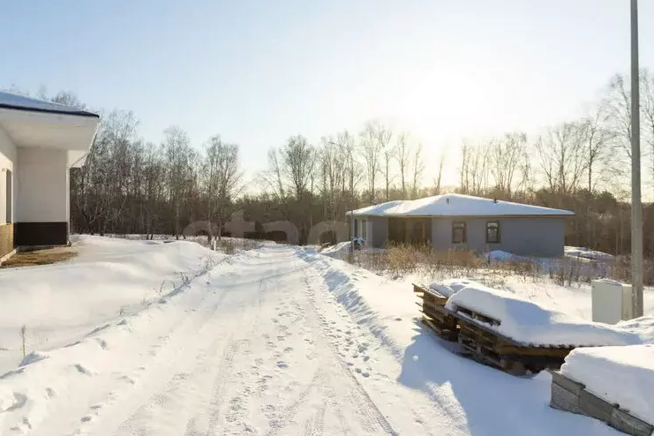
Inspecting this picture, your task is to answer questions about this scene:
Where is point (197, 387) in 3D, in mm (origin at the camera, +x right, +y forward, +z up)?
(-1451, 5236, -1890)

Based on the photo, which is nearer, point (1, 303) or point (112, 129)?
point (1, 303)

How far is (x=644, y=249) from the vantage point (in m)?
35.4

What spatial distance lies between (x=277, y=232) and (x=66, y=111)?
44.7 meters

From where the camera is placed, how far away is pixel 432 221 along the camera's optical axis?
99.0 ft

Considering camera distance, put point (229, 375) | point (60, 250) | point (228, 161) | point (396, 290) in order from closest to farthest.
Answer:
point (229, 375), point (396, 290), point (60, 250), point (228, 161)

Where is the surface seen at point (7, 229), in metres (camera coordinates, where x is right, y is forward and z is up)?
(-9.28, 13.32, -0.31)

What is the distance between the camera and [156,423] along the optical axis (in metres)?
4.22

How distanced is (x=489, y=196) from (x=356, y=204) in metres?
14.8

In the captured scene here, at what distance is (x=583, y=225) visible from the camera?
44266 millimetres

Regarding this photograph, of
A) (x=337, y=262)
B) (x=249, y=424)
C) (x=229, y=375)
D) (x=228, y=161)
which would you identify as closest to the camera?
(x=249, y=424)

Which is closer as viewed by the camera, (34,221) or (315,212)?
(34,221)

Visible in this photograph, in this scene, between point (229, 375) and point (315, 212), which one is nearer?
point (229, 375)

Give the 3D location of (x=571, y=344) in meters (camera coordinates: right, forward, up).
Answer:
(2.71, 5.67, -1.42)

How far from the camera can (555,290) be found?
519 inches

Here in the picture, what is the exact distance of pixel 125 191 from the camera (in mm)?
43428

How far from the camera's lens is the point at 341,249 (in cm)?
3162

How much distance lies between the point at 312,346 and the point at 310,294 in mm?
5378

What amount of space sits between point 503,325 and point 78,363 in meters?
5.09

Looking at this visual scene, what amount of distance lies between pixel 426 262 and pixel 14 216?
1503 cm

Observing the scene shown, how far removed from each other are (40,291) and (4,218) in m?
5.53

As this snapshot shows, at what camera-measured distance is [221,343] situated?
7.19 metres

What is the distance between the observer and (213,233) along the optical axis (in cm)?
3804
